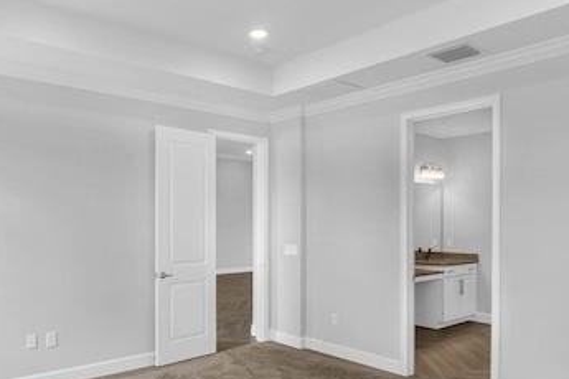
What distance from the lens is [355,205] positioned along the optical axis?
16.5ft

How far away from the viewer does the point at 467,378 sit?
4.49m

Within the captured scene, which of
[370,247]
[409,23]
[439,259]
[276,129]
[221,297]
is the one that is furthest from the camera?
[221,297]

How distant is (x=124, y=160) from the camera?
4.51 metres

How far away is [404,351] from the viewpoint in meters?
4.51

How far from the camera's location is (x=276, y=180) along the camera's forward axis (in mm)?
5746

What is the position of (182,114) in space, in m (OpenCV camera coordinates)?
(-1.06, -0.77, 5.02)

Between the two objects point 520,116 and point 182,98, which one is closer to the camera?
point 520,116

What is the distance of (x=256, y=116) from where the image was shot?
566 centimetres

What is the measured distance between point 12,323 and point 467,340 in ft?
15.9

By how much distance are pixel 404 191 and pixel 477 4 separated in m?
1.73

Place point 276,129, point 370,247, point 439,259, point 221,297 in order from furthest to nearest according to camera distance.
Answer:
point 221,297
point 439,259
point 276,129
point 370,247

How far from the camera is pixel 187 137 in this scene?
4.93m

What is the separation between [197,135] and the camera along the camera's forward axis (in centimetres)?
502

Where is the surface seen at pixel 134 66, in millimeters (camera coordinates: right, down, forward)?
(-1235, -999, 3974)

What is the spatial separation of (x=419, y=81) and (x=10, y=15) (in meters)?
3.31

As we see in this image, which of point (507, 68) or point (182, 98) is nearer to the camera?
point (507, 68)

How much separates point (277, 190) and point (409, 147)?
5.46 feet

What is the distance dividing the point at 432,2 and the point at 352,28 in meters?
0.68

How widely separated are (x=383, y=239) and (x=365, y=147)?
934mm

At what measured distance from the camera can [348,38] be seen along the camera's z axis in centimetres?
431

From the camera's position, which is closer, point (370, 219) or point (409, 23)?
point (409, 23)

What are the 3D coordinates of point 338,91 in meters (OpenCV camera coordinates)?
(0.51, -0.95, 4.91)
